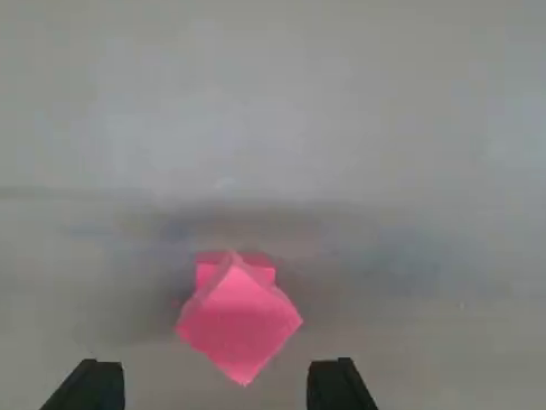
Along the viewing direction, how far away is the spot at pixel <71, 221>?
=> The z-distance from the camera to the spot at pixel <71, 221> is 37.7 cm.
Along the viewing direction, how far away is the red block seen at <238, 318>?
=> The z-distance from the camera to the red block seen at <238, 318> is 27.6 cm.
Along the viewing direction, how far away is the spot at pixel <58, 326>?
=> The z-distance from the camera to the spot at pixel <58, 326> is 38.2 cm.
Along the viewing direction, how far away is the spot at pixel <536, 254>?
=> The z-distance from the camera to the spot at pixel <536, 254> is 43.2 cm.
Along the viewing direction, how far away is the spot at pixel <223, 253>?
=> The z-distance from the camera to the spot at pixel <223, 253> is 39.4 cm.
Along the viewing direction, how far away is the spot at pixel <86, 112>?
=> The z-distance from the camera to the spot at pixel <86, 112> is 37.3 cm.
